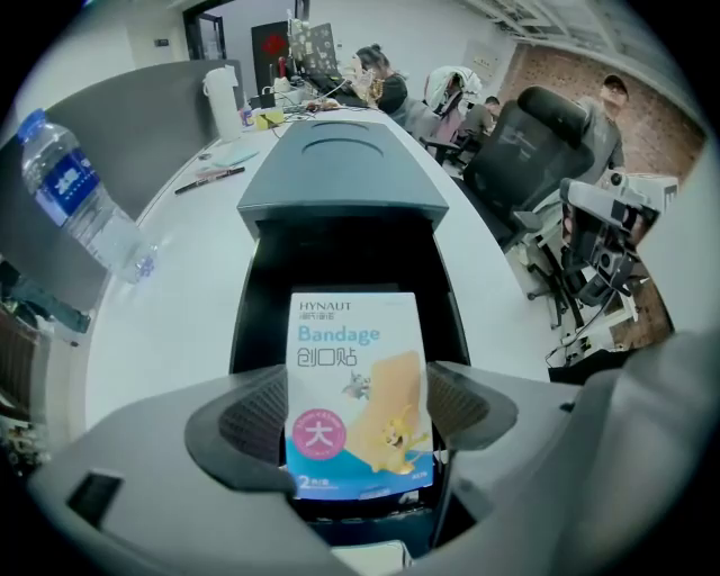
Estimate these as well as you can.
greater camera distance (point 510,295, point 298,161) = point 510,295
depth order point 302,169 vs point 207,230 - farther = point 207,230
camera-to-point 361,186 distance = 11.1 cm
